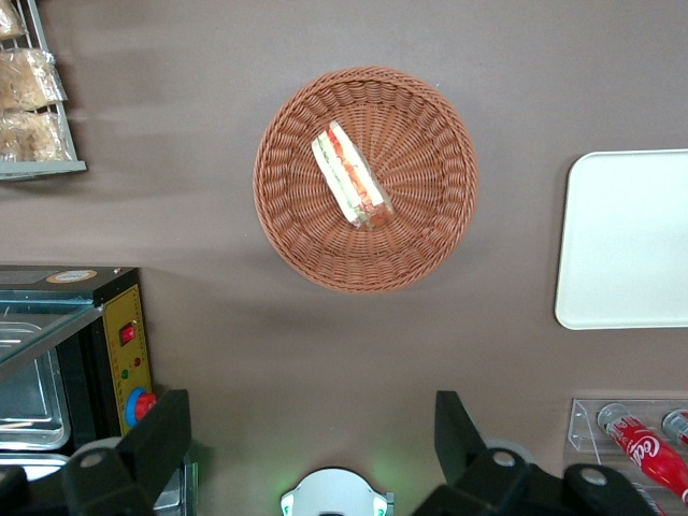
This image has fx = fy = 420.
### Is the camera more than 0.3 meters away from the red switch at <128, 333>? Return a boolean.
true

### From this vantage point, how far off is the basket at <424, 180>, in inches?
22.9 inches

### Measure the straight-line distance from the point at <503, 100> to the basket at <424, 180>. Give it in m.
0.151 meters

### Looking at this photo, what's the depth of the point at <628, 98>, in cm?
56.0 centimeters

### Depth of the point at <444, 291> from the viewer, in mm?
639 millimeters

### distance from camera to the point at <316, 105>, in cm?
54.1 centimeters

